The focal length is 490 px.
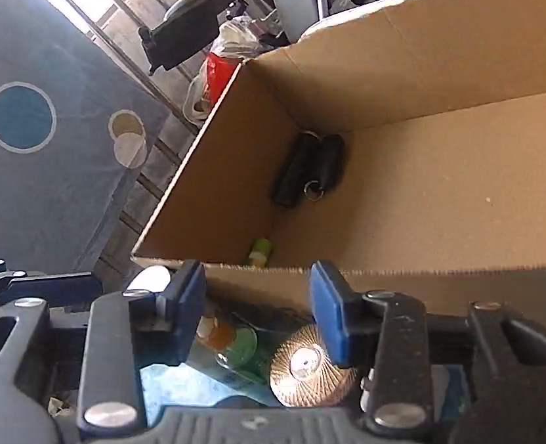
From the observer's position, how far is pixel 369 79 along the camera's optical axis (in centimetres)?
41.2

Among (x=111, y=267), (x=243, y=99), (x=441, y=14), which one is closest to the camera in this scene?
(x=441, y=14)

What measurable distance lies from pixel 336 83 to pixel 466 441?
0.41 metres

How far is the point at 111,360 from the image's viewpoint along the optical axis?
0.07 m

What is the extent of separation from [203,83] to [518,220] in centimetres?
152.4

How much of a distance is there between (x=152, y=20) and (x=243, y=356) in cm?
175.6

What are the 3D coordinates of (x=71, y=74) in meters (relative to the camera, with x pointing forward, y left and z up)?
(1.461, 0.665, 0.471)

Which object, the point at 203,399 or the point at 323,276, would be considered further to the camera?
the point at 203,399

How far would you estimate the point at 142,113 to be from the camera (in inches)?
65.47

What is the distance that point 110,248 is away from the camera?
1.59 metres

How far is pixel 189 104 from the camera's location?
70.64 inches

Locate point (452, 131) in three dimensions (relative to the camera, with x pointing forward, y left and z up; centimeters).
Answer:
(39.1, -15.3, 7.3)

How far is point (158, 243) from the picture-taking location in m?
0.38

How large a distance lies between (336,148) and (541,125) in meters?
0.20

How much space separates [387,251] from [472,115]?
0.14 meters

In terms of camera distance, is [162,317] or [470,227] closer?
[162,317]

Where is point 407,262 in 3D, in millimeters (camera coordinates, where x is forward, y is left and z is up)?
(350, -98, -31)

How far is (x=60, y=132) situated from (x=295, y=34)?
0.80 metres

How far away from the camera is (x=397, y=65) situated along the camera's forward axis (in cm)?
38.5

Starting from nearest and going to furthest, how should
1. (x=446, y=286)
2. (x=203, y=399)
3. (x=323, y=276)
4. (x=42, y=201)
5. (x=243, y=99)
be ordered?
1. (x=323, y=276)
2. (x=446, y=286)
3. (x=203, y=399)
4. (x=243, y=99)
5. (x=42, y=201)

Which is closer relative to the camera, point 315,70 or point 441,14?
point 441,14

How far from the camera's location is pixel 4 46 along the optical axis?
1.29m

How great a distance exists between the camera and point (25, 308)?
8.3cm
